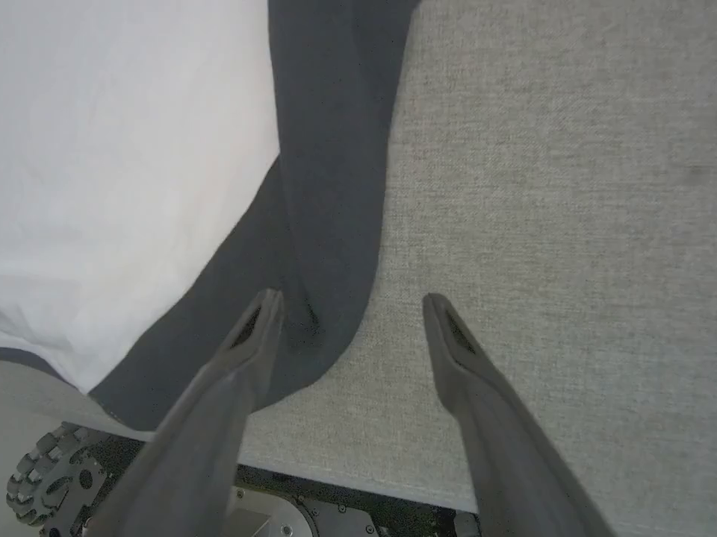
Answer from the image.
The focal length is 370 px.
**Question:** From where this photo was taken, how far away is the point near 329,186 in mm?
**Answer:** Roughly 130 millimetres

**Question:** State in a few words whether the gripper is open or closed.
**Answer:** It is open

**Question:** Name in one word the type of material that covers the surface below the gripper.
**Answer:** Fabric

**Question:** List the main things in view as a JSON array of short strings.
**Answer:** ["white and dark grey cloth", "light grey woven surface", "two gripper fingers", "wheel with rollers", "metal robot parts"]

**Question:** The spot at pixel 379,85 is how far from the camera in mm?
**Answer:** Roughly 129 millimetres

